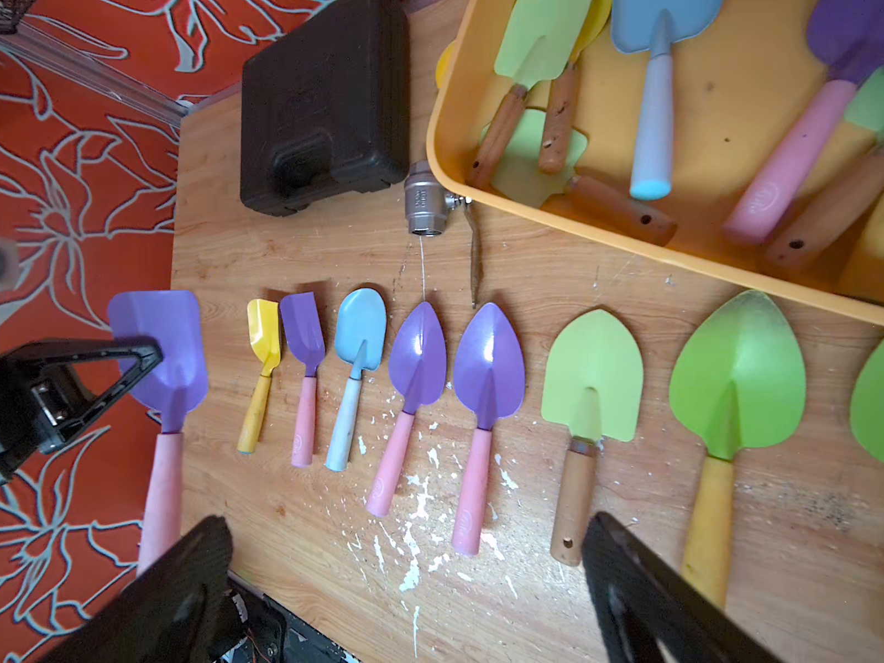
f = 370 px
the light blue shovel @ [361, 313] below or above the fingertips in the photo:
above
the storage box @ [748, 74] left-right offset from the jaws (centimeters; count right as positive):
24
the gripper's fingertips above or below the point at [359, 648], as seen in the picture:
above
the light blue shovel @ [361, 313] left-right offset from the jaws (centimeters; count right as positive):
-6
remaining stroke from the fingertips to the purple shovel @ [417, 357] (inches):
11
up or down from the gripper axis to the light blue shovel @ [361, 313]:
down
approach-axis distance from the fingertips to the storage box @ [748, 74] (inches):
10
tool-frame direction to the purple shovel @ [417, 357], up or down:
down
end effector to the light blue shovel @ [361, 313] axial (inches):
13
